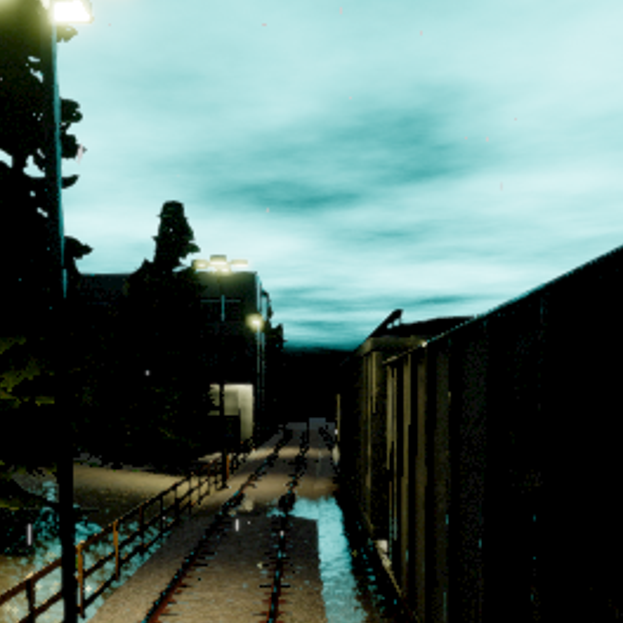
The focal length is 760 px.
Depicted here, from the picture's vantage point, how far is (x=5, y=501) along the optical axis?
1608cm

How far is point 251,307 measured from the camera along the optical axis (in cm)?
6792

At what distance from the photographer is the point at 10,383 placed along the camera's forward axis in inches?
646

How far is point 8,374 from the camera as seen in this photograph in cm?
1669

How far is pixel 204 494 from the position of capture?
29546mm

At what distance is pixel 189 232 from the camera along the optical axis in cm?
4315

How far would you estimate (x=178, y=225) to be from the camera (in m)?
42.5

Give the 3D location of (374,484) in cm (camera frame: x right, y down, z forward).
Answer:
(104, 293, 1236)

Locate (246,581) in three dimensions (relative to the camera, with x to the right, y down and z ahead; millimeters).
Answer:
(-1365, 5709, 15093)

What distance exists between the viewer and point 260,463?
45805mm

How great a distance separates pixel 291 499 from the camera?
28.6m

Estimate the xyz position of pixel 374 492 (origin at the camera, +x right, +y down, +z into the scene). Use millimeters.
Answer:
(1041, 3046, 12351)
